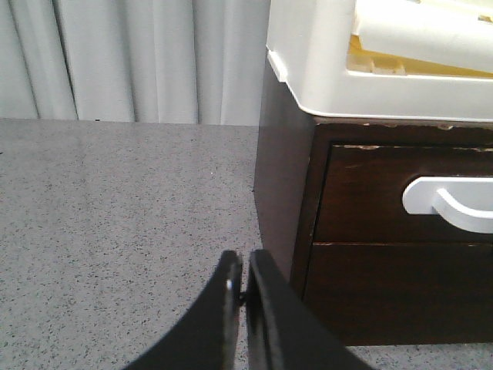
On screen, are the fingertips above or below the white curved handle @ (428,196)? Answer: below
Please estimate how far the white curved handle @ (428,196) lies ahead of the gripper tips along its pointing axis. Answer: 14.3 cm
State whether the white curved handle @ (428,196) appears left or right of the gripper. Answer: right
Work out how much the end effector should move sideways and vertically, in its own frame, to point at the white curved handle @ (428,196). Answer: 12.8 cm to the right, then 3.8 cm down
